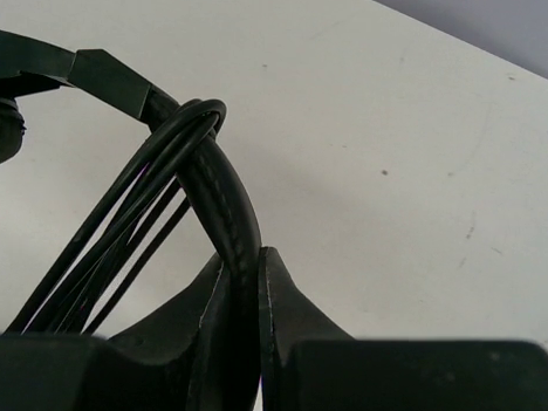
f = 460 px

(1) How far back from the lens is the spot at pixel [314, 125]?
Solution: 553 millimetres
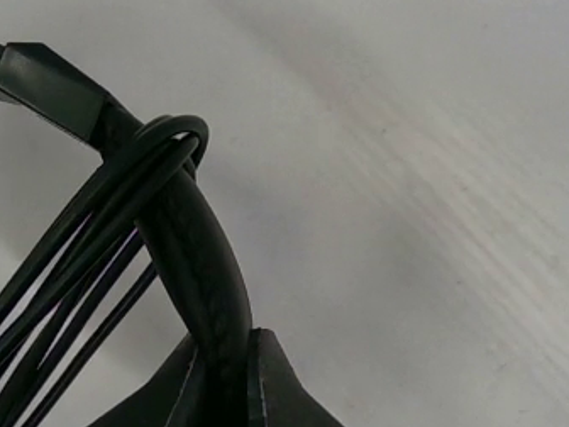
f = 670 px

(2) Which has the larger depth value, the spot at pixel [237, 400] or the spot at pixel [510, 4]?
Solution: the spot at pixel [510, 4]
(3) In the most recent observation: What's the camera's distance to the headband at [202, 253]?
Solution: 122 millimetres
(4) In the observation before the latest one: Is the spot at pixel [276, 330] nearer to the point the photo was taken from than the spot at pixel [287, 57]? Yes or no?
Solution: yes
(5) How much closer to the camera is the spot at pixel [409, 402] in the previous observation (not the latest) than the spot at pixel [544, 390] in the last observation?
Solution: 231 millimetres
